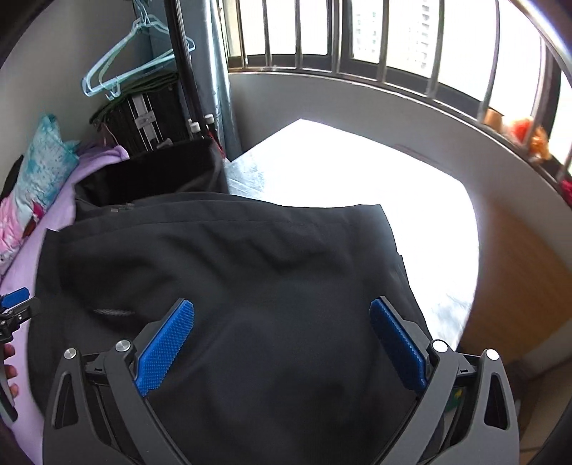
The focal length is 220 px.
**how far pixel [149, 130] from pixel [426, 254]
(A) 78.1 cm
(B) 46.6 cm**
A

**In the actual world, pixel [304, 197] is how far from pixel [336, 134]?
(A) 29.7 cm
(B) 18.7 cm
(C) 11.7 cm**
B

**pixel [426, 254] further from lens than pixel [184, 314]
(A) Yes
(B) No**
A

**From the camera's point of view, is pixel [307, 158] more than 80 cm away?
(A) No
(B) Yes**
A

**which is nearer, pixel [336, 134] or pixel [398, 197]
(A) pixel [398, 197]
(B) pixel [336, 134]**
A

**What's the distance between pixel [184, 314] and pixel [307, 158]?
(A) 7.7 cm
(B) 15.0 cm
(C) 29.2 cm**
C

